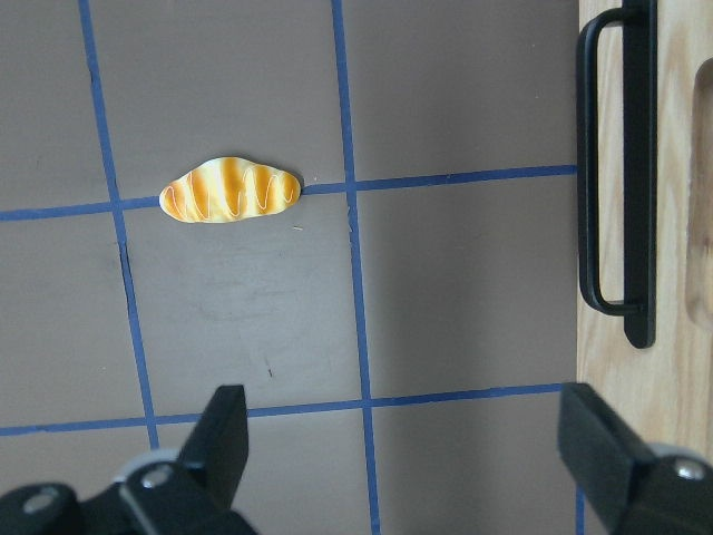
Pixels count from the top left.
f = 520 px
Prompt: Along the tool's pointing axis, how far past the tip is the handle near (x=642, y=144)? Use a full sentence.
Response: Along the tool axis, the handle near (x=642, y=144) sits beyond the tool tip by 20.7 cm.

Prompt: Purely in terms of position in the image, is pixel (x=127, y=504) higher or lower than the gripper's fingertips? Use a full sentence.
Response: In the image, pixel (x=127, y=504) appears lower than the gripper's fingertips.

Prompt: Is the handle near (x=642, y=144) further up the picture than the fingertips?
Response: Yes.

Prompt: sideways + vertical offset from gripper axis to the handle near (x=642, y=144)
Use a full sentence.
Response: To line the gripper up with the handle near (x=642, y=144) in its own frame, it should move 16.5 cm right and 7.9 cm up.

